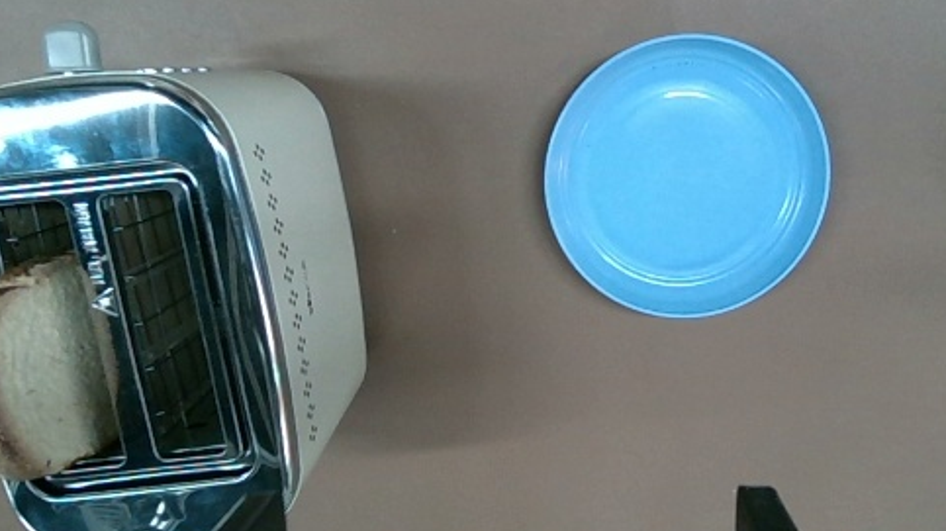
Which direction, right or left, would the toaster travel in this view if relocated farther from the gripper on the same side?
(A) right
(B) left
(B) left
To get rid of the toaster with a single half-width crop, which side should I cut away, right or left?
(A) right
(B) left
(B) left
